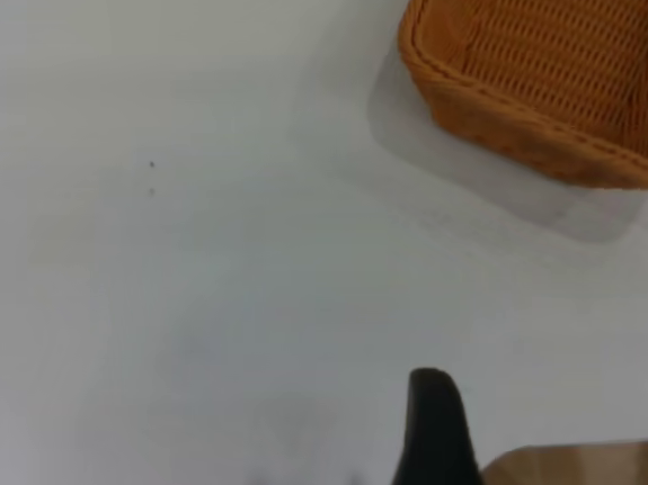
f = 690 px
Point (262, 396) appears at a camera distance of 44.4 cm.
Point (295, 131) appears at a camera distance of 50.7 cm.
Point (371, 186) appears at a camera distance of 49.5 cm.
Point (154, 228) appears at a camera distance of 47.8 cm.
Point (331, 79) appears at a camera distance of 52.2 cm.
